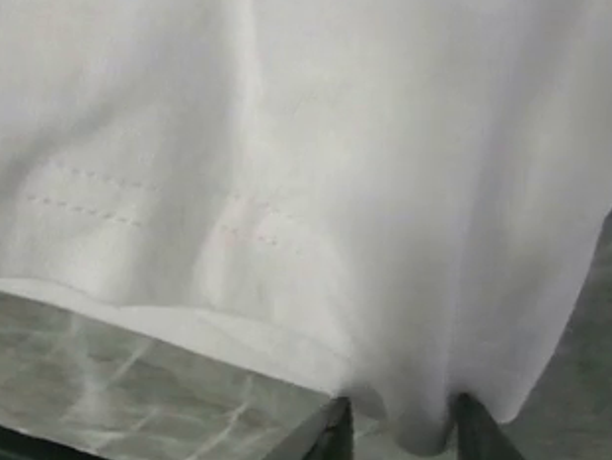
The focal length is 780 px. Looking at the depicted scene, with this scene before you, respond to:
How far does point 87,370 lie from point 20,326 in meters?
0.01

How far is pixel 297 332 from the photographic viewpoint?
13.8cm

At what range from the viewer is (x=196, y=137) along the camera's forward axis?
0.380ft

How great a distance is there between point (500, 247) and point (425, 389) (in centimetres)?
3.3

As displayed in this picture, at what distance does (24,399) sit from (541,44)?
131mm

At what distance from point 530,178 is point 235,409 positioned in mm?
83

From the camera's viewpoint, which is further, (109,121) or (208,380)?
(208,380)

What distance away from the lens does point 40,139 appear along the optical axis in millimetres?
110

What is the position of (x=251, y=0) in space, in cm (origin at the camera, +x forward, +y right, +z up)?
(10.6, -0.7, 2.9)

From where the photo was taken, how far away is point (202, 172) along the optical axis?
12.0cm

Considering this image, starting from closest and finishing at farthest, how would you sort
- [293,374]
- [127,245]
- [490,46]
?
[490,46]
[127,245]
[293,374]

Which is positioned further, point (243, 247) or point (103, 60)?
point (243, 247)

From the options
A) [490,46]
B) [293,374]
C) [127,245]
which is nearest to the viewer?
[490,46]

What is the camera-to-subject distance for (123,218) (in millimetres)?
119

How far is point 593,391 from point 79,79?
0.10 metres

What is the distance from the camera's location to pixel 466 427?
121mm

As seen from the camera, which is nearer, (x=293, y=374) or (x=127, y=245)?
(x=127, y=245)

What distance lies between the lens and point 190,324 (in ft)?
0.48

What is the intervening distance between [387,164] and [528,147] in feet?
0.07

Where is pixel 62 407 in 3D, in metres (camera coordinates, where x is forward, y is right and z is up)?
(0.172, -0.052, -0.038)

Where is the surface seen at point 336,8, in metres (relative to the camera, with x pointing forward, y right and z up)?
(0.103, 0.004, 0.028)

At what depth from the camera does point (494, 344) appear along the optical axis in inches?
5.08

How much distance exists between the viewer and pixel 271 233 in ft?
0.42
